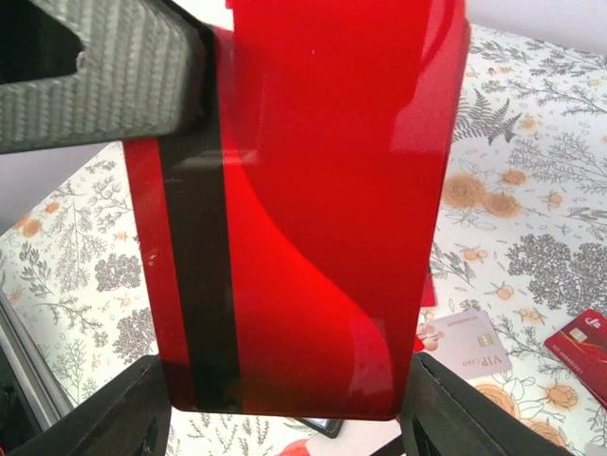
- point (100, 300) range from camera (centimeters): 46.8
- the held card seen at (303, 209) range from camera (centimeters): 7.0
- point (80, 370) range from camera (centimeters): 42.4
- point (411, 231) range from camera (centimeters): 7.2
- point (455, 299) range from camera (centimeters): 39.2
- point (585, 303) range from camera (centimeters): 36.9
